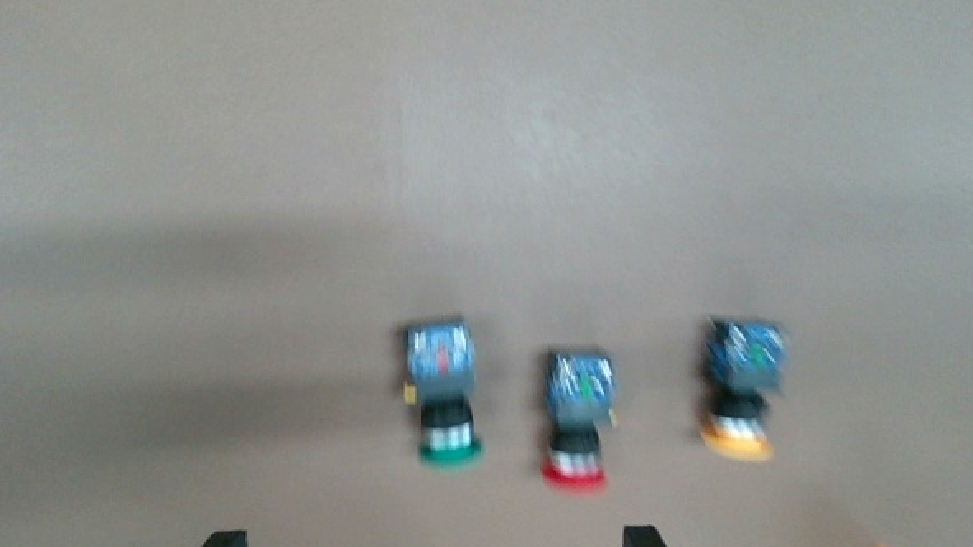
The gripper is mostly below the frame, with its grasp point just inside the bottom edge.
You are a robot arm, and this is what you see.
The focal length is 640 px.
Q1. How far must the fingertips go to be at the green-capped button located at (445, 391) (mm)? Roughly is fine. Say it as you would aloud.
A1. One hundred seventy-seven millimetres

